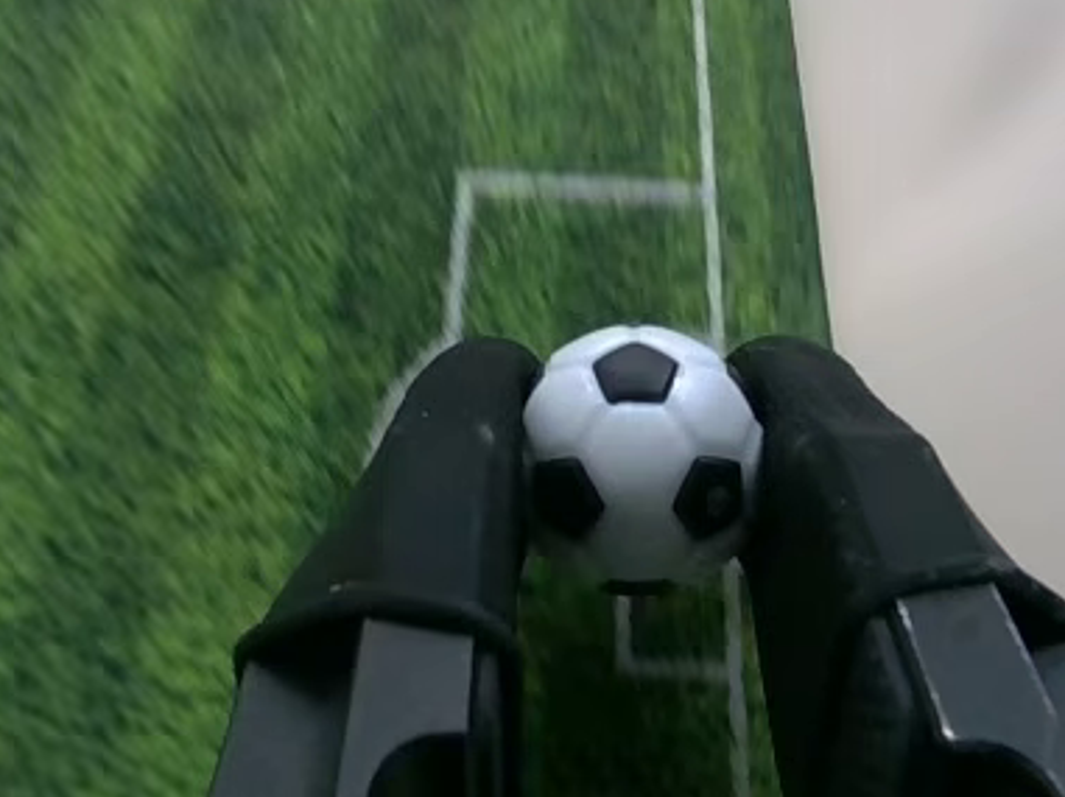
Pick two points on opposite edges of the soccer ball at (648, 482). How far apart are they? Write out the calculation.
Physical size ≈ 2.1 cm
Opposite edges: (632, 326), (660, 585)
Size in the image = √((660 - 632)² + (585 - 326)²) = 261 px
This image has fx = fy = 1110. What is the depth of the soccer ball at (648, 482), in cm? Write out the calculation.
Depth = focal length · physical size / size in the image = 1110 · 2.1 / 261 = 8.9 cm
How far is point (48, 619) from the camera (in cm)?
11.0
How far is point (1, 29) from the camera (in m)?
0.154
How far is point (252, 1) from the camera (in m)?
0.157
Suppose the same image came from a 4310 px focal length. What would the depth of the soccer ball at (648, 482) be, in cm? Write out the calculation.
Depth = focal length · physical size / size in the image = 4310 · 2.1 / 261 = 34.7 cm
